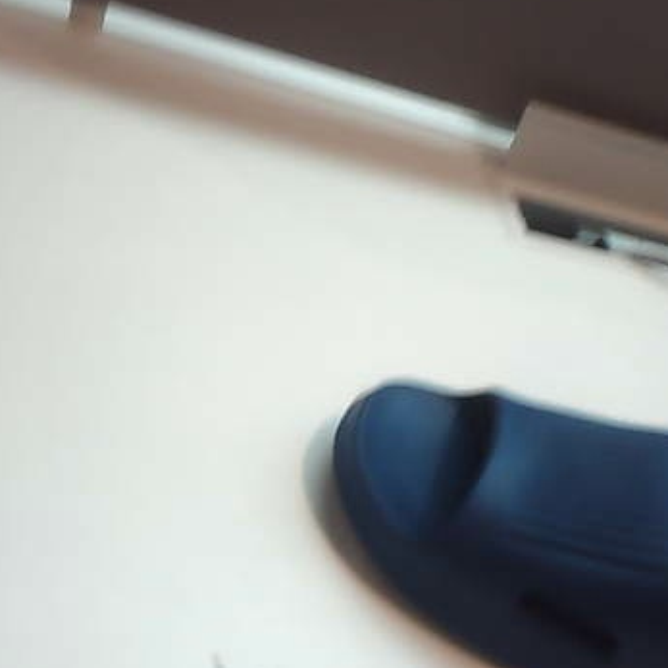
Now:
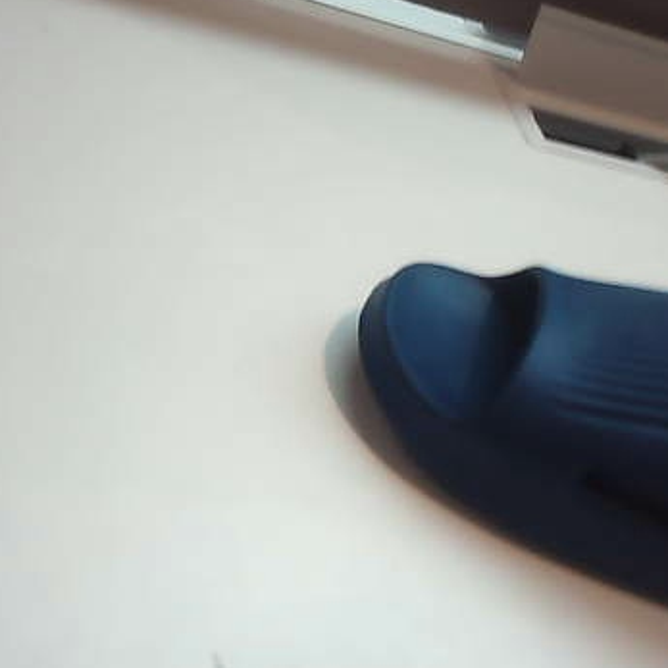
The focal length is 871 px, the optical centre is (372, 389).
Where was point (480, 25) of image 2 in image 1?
[472, 118]
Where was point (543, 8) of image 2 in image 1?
[533, 105]
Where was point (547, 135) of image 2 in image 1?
[530, 226]
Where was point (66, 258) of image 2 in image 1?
[78, 374]
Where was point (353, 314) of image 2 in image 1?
[330, 427]
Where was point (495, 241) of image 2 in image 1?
[470, 344]
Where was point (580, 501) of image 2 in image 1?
[519, 617]
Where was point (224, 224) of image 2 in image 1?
[221, 333]
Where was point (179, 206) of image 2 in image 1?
[181, 317]
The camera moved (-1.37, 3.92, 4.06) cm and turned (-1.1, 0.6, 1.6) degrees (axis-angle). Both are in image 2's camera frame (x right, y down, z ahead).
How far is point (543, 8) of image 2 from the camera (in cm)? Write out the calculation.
Match in image 1: (533, 105)
Lens distortion: small
Corrected for the turn = (533, 105) rotated by (1.1, -0.6, -1.6) degrees = (516, 83)
Shift in y = 83 - 8 = 75 px
Pixels from centre = 83 - 389 = -306 px
Depth = (focal length × move down - pixels from centre × move ahead) / shift = (871 × 3.92 - (-306) × 4.06) / 75 = (3414.32 - (-1242.36)) / 75 = 4656.68 / 75 = 62.1 cm
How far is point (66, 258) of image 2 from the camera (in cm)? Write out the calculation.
Match in image 1: (78, 374)
Lens distortion: small
Corrected for the turn = (78, 374) rotated by (1.1, -0.6, -1.6) degrees = (67, 366)
Shift in y = 366 - 258 = 108 px
Pixels from centre = 366 - 389 = -23 px
Depth = (focal length × move down - pixels from centre × move ahead) / shift = (871 × 3.92 - (-23) × 4.06) / 108 = (3414.32 - (-93.38)) / 108 = 3507.7 / 108 = 32.5 cm
